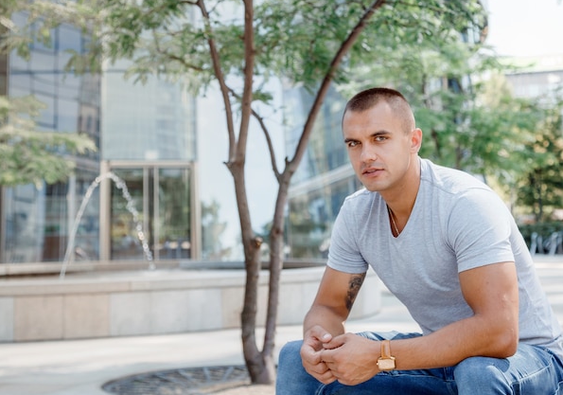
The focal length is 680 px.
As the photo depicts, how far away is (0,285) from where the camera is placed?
25.8 feet

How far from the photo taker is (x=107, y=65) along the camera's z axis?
20486 millimetres

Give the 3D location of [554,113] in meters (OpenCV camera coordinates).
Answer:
(7.72, -2.39, 19.25)

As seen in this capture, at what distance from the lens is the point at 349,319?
9289 mm

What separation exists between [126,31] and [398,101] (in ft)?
14.0

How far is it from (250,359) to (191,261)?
11444 mm

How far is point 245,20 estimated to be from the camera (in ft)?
17.2

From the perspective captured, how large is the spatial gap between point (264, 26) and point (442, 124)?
33.8ft

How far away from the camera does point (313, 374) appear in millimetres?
2051

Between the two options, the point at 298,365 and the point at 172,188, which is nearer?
the point at 298,365

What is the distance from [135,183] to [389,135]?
19831 mm

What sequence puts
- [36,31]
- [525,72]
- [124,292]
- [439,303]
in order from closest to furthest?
[439,303] < [36,31] < [124,292] < [525,72]

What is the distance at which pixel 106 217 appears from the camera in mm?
21514

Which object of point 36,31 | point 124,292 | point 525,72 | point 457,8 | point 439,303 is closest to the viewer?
point 439,303

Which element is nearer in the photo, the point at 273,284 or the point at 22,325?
the point at 273,284

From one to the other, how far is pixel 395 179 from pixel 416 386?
66 cm

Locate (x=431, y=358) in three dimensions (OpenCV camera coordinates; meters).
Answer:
(0.42, 0.45, 1.90)

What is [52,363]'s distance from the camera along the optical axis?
256 inches

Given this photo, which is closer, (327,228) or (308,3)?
(308,3)

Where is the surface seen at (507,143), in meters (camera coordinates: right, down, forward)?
(5.69, -1.36, 17.11)

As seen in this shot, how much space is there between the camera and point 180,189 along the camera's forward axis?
2155cm

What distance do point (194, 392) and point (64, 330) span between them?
11.3 feet

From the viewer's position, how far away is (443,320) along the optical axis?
2.14 m
